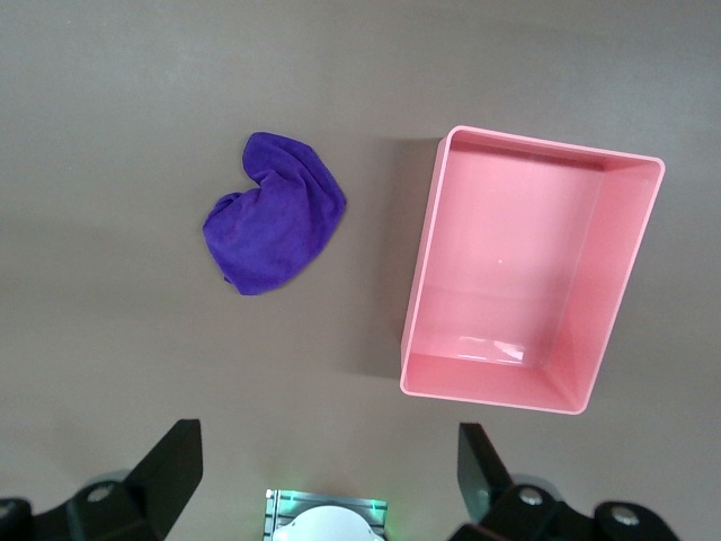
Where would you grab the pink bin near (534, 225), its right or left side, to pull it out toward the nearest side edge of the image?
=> right
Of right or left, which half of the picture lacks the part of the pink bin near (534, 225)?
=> left
